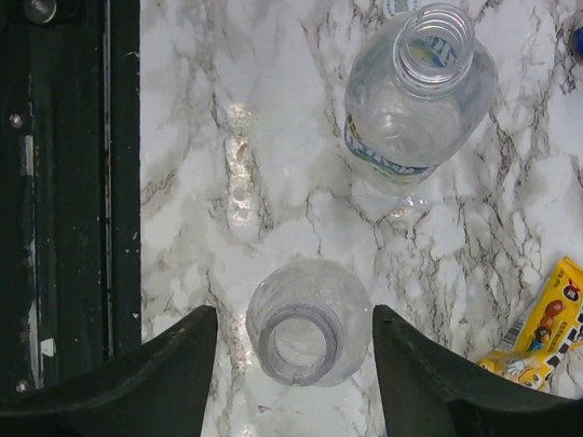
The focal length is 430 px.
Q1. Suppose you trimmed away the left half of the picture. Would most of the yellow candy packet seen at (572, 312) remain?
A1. yes

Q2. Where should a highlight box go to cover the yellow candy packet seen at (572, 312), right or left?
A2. right

